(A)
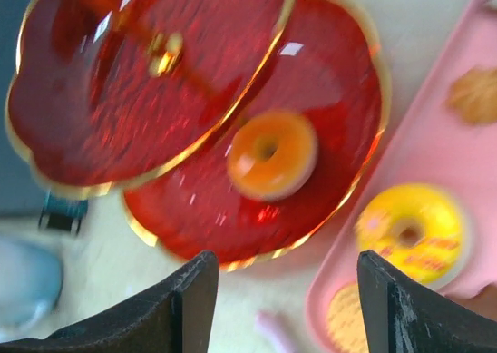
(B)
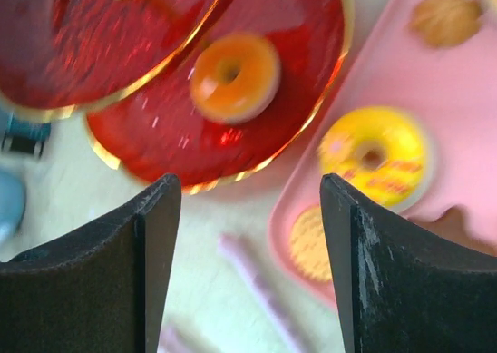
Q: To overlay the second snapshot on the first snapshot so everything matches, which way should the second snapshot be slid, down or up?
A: down
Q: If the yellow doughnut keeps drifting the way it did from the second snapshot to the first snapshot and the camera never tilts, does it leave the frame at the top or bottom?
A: bottom
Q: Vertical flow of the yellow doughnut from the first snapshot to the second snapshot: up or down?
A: up
